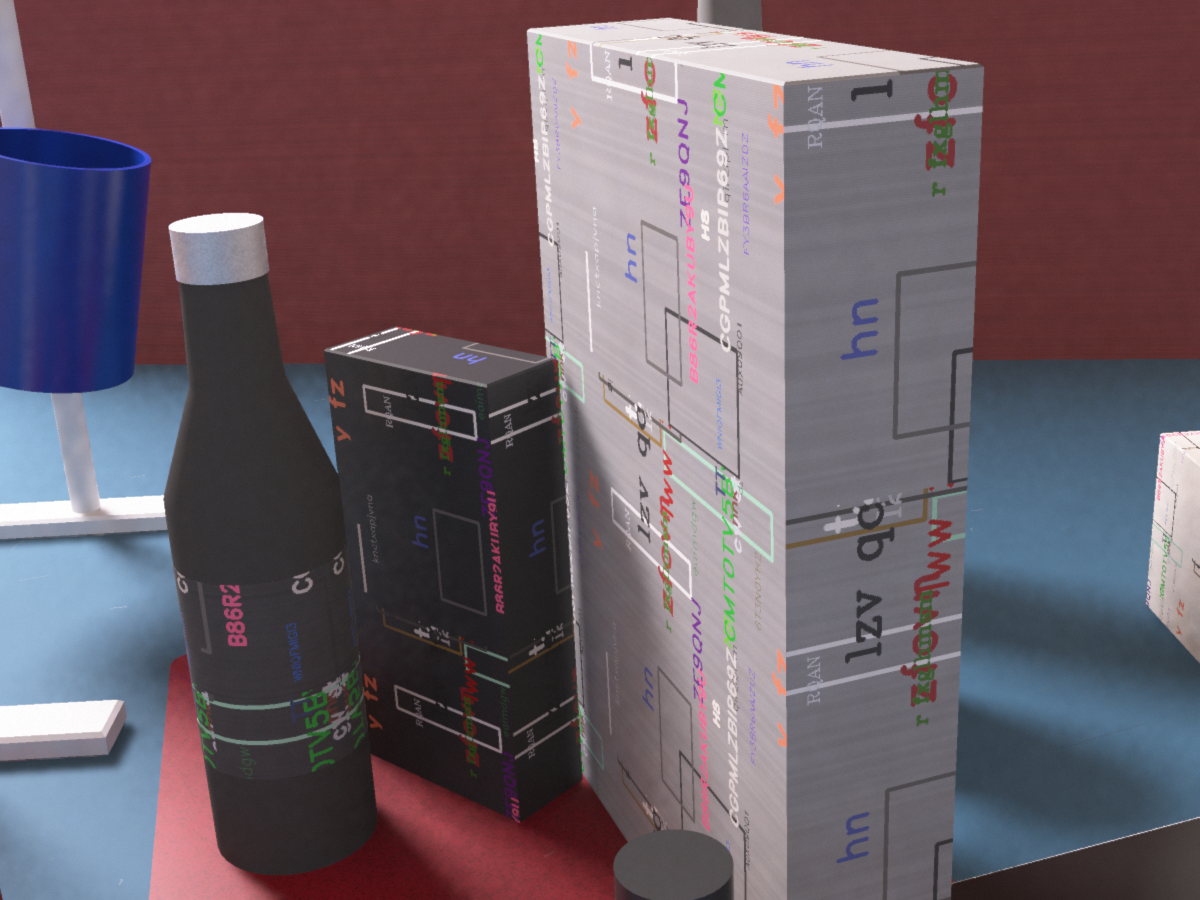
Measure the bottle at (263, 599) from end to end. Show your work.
Physical size ≈ 23.5 cm
Opposite edges: (218, 214), (296, 873)
Apparent size = sqrt((296 - 218)^2 + (873 - 214)^2) = 664 px
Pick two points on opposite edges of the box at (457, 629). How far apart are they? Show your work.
Physical size ≈ 17.8 cm
Opposite edges: (440, 336), (467, 798)
Apparent size = sqrt((467 - 440)^2 + (798 - 336)^2) = 463 px
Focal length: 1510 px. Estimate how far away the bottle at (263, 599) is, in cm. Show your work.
Distance from the camera = focal length * physical size / apparent size = 1510 * 23.5 / 664 = 53.4 cm
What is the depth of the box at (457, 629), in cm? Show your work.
Distance from the camera = focal length * physical size / apparent size = 1510 * 17.8 / 463 = 58.1 cm
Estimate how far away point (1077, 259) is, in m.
1.057
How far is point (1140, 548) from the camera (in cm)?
77.7
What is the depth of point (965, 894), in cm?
50.3
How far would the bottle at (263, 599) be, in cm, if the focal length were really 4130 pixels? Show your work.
Distance from the camera = focal length * physical size / apparent size = 4130 * 23.5 / 664 = 146.2 cm
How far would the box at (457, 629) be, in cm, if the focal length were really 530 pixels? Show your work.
Distance from the camera = focal length * physical size / apparent size = 530 * 17.8 / 463 = 20.4 cm
